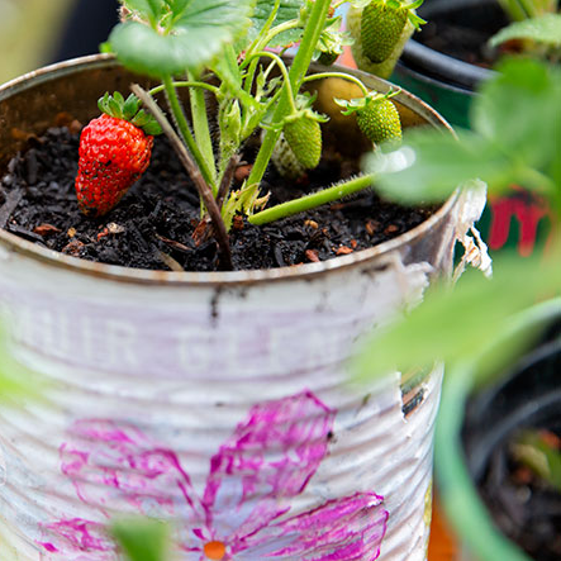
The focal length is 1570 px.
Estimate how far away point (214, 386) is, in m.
0.43
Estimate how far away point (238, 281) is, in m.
0.41
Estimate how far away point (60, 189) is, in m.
0.54
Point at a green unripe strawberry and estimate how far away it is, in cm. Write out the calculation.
Pixel: (381, 29)
Endpoints: (372, 61), (388, 5)
Span in the image = √((388 - 372)² + (61 - 5)²) = 58 px
Physical span ≈ 1.9 cm
Depth = focal length × physical span / span in the image = 1570 × 1.9 / 58 = 51.4 cm
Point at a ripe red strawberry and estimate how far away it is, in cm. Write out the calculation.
Pixel: (113, 153)
Endpoints: (90, 215), (133, 96)
Span in the image = √((133 - 90)² + (215 - 96)²) = 127 px
Physical span ≈ 4.0 cm
Depth = focal length × physical span / span in the image = 1570 × 4.0 / 127 = 49.4 cm
